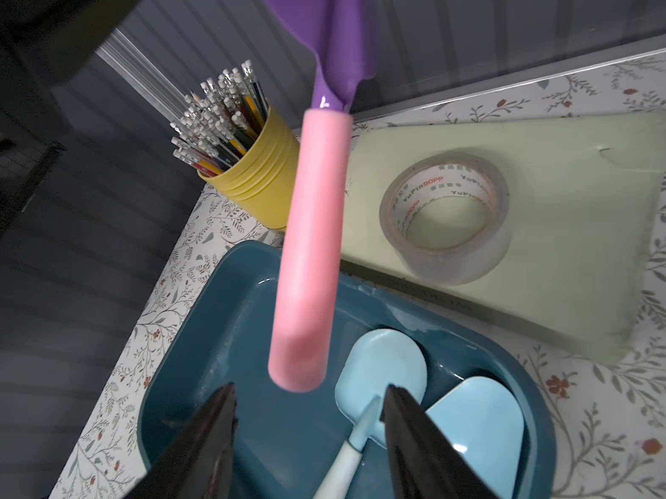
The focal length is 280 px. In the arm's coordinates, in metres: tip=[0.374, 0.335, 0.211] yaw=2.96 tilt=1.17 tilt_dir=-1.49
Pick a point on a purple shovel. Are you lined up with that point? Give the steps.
Purple shovel: at (329, 21)
Where the gripper would land if lowered vertically: (439, 439)
Offset right in the picture ≈ 0.042 m, ignoring height (the point only appears left of the landing spot because of the viewpoint)
Offset up in the picture ≈ 0.089 m
Picture right, in the arm's axes = (cos(yaw), sin(yaw)) = (cos(2.96), sin(2.96)) = (-0.984, 0.181)
Picture up, in the arm's axes = (-sin(yaw), cos(yaw)) = (-0.181, -0.984)
Move = offset right · picture right + offset up · picture up = 0.042 · (-0.984, 0.181) + 0.089 · (-0.181, -0.984) = (-0.057, -0.080) m
Goal = tip + move = (0.374, 0.335) + (-0.057, -0.080) = (0.317, 0.255) m
Length of the move = √((-0.057)² + (-0.080)²) = 0.098 m
Lined up (within 0.02 m)? 0.098 ≥ 0.02, so no
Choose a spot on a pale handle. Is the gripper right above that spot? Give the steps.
Pale handle: at (312, 244)
Where the gripper would land if lowered vertically: (439, 439)
Offset right in the picture ≈ 0.014 m, ignoring height (the point only appears left of the landing spot because of the viewpoint)
Offset up in the picture ≈ 0.040 m
Picture right, in the arm's axes = (cos(yaw), sin(yaw)) = (cos(2.96), sin(2.96)) = (-0.984, 0.181)
Picture up, in the arm's axes = (-sin(yaw), cos(yaw)) = (-0.181, -0.984)
Move = offset right · picture right + offset up · picture up = 0.014 · (-0.984, 0.181) + 0.040 · (-0.181, -0.984) = (-0.021, -0.037) m
Goal = tip + move = (0.374, 0.335) + (-0.021, -0.037) = (0.353, 0.298) m
Length of the move = √((-0.021)² + (-0.037)²) = 0.043 m
Lined up (within 0.02 m)? 0.043 ≥ 0.02, so no
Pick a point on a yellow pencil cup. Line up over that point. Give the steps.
Yellow pencil cup: at (259, 183)
Where the gripper would land if lowered vertically: (439, 439)
Offset right in the picture ≈ -0.111 m
Offset up in the picture ≈ 0.218 m
Picture right, in the arm's axes = (cos(yaw), sin(yaw)) = (cos(2.96), sin(2.96)) = (-0.984, 0.181)
Picture up, in the arm's axes = (-sin(yaw), cos(yaw)) = (-0.181, -0.984)
Move = offset right · picture right + offset up · picture up = -0.111 · (-0.984, 0.181) + 0.218 · (-0.181, -0.984) = (0.070, -0.235) m
Goal = tip + move = (0.374, 0.335) + (0.070, -0.235) = (0.444, 0.100) m
Length of the move = √(0.070² + (-0.235)²) = 0.245 m
Lined up to begin with (within 0.02 m)? 0.245 ≥ 0.02, so no
